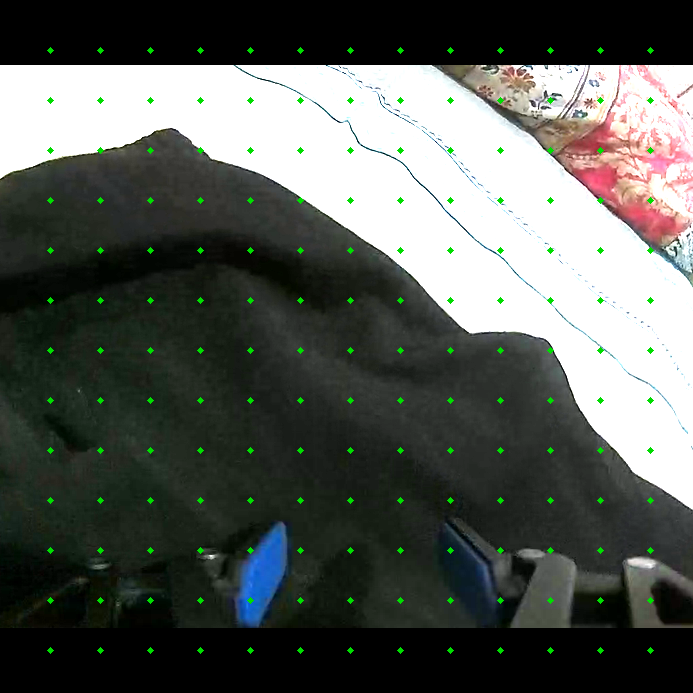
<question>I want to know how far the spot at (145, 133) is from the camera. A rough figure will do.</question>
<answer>249 mm.</answer>
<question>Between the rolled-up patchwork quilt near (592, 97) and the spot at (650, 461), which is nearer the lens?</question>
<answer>The spot at (650, 461).</answer>
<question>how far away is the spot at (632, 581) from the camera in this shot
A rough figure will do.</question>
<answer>75 mm.</answer>
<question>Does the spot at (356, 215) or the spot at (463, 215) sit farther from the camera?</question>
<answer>The spot at (463, 215).</answer>
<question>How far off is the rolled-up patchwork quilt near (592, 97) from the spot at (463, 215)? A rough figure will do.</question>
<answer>329 mm.</answer>
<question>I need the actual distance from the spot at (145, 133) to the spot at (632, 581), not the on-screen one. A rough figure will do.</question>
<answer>291 mm.</answer>
